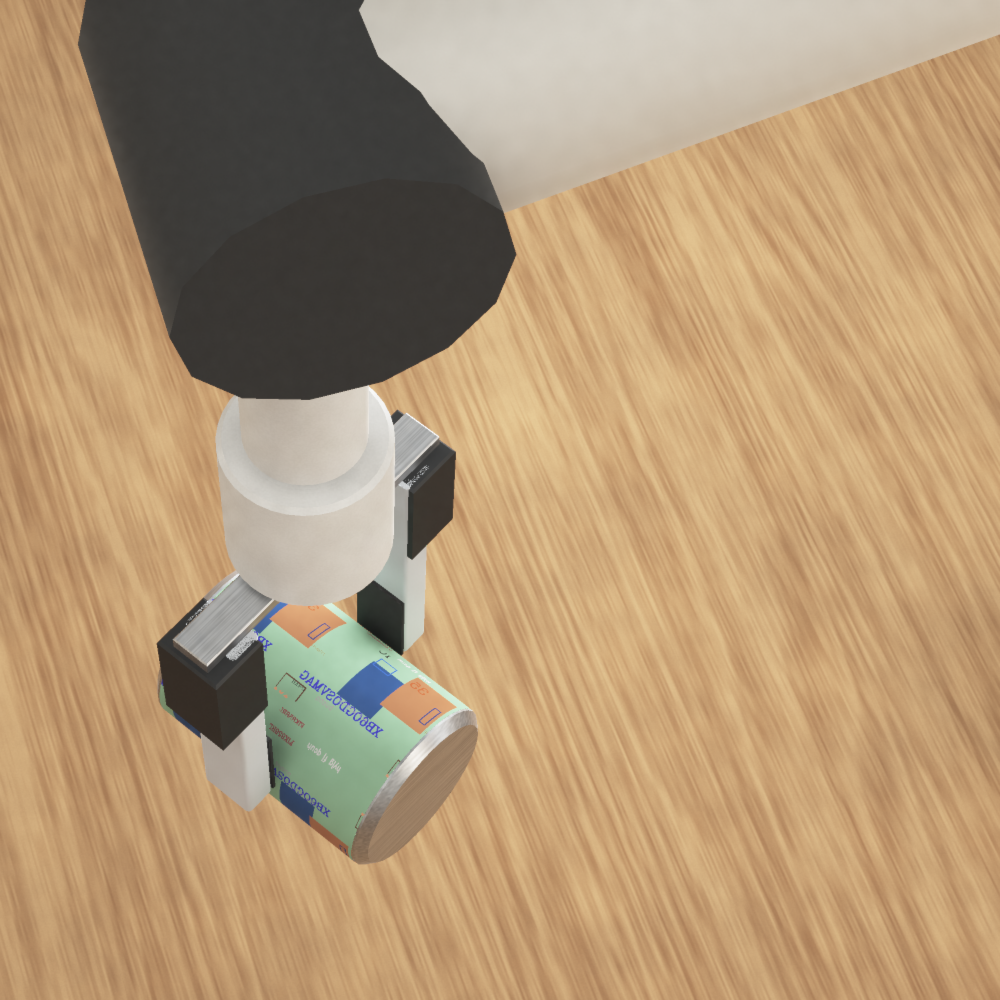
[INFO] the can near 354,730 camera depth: 3.1 feet
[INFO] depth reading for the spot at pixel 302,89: 2.1 feet
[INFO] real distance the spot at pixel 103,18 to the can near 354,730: 1.1 feet
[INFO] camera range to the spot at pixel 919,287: 4.8 feet
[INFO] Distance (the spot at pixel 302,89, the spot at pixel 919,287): 2.9 feet
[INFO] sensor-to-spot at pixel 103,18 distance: 2.3 feet
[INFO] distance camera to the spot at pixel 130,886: 4.1 feet
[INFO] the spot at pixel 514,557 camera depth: 4.5 feet
